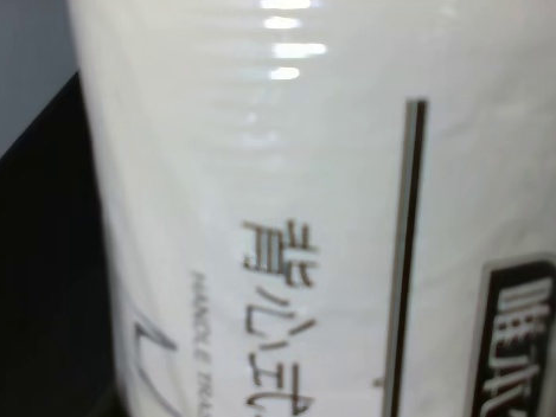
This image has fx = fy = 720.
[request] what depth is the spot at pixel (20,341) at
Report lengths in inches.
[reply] About 18.0 in.
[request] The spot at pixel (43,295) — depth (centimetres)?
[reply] About 47.1 cm.
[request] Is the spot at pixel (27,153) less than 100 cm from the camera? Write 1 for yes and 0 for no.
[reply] 1
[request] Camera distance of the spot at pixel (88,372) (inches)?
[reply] About 17.1 in.
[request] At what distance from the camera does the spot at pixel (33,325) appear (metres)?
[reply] About 0.461 m.
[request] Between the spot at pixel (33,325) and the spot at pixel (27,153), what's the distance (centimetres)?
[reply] About 14.3 cm.
